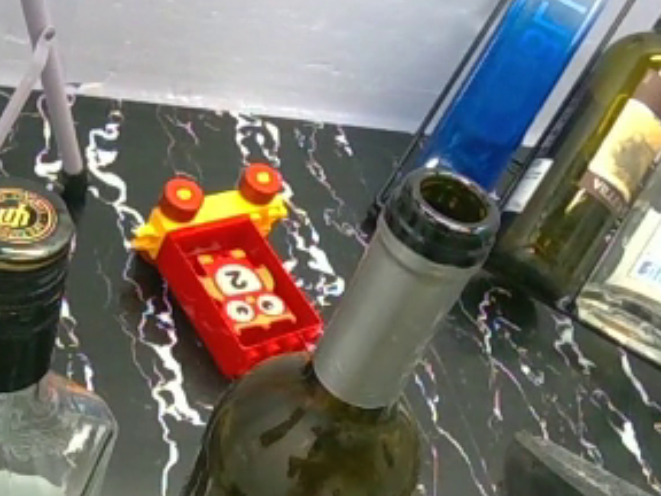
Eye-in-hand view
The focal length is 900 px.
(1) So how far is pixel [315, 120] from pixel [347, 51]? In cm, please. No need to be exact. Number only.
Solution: 6
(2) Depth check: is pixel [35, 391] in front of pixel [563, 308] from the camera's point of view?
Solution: yes
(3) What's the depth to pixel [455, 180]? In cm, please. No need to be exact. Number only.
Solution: 24
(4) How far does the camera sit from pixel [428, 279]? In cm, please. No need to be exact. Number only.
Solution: 24
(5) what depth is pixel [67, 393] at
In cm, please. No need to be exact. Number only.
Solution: 25
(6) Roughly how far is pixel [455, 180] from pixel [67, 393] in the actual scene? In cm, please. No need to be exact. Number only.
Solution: 12
